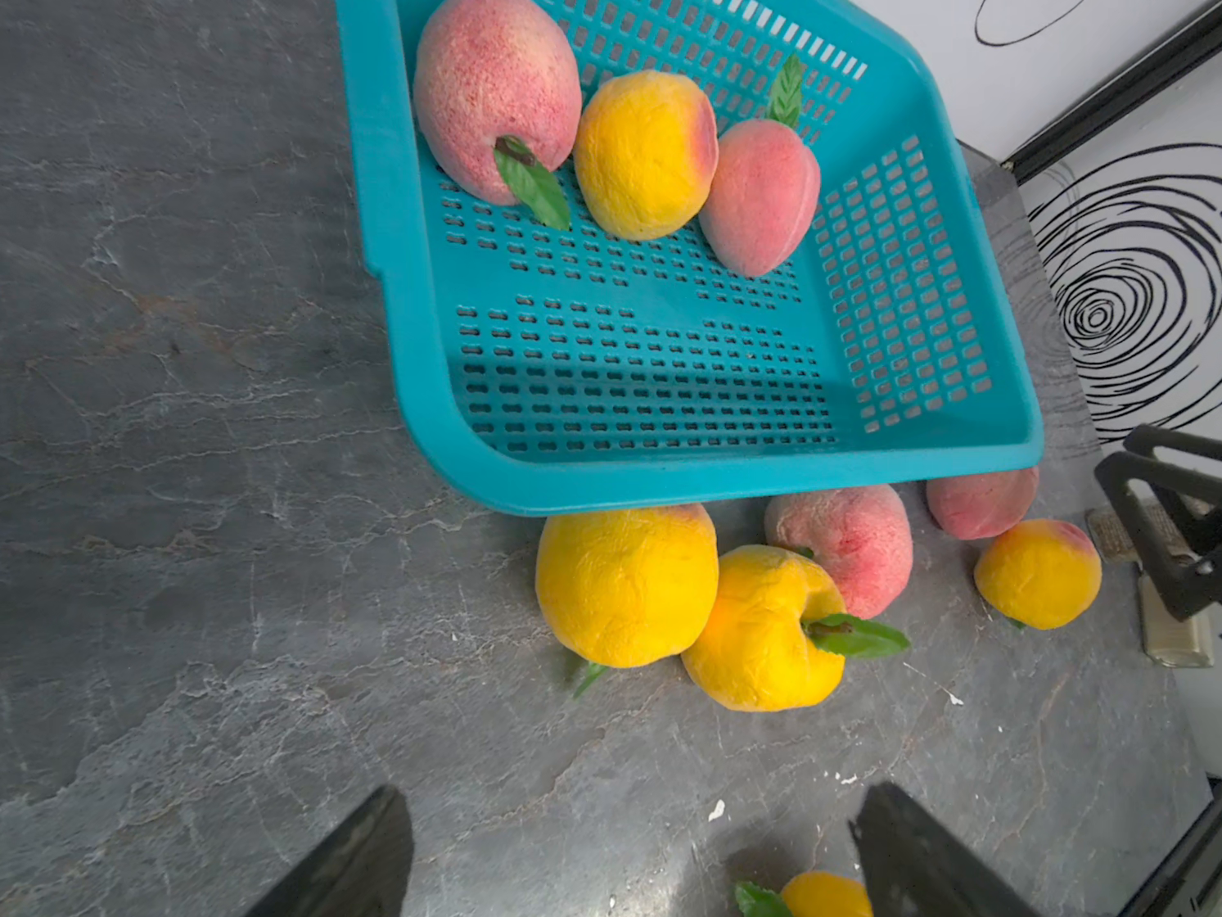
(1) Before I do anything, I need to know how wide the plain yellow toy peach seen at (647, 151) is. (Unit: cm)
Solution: 7.1
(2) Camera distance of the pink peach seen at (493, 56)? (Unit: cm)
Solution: 21.6
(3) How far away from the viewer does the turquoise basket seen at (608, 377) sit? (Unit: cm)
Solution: 29.8
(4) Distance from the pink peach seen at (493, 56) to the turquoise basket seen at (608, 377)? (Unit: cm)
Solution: 13.7
